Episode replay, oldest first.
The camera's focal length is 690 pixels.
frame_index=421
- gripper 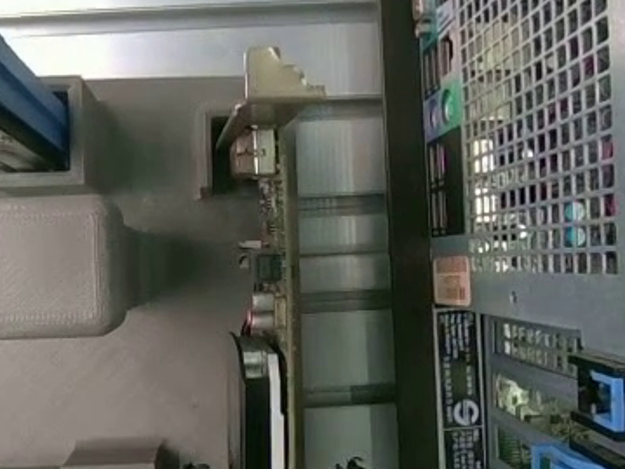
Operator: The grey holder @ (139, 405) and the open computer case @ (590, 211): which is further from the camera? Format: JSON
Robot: {"value": "grey holder"}
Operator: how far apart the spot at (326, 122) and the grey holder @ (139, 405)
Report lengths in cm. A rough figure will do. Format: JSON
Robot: {"value_cm": 14}
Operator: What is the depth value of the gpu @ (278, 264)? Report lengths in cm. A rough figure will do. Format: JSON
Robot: {"value_cm": 20}
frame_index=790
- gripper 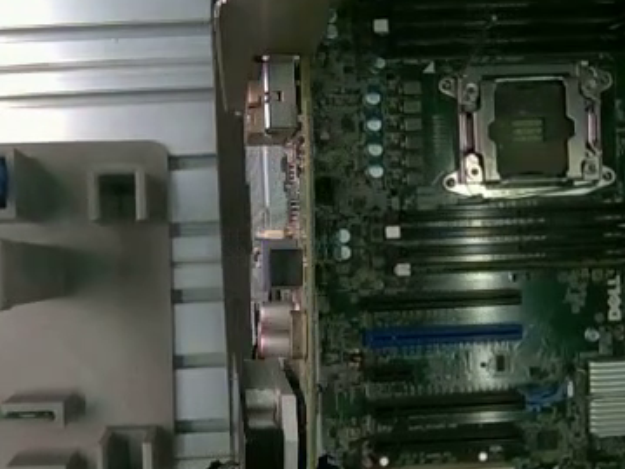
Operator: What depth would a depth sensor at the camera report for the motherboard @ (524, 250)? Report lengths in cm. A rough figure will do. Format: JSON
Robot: {"value_cm": 41}
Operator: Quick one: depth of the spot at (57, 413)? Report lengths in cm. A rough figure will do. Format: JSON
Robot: {"value_cm": 37}
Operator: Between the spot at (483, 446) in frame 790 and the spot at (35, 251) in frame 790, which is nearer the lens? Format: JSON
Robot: {"value": "spot at (35, 251) in frame 790"}
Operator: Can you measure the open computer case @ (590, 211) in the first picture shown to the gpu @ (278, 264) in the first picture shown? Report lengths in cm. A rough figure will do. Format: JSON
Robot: {"value_cm": 9}
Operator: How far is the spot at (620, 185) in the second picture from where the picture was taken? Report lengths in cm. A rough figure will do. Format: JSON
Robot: {"value_cm": 42}
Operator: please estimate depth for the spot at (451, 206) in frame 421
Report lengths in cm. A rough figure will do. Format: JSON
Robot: {"value_cm": 25}
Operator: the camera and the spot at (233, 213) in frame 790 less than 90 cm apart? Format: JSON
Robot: {"value": true}
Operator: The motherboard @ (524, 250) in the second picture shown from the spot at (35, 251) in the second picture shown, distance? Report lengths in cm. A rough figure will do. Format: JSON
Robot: {"value_cm": 27}
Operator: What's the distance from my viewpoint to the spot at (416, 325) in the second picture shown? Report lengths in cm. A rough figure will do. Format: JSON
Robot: {"value_cm": 40}
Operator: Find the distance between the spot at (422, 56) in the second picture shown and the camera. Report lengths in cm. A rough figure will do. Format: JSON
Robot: {"value_cm": 41}
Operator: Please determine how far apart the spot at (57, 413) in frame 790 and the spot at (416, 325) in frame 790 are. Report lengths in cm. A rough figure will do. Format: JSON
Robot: {"value_cm": 21}
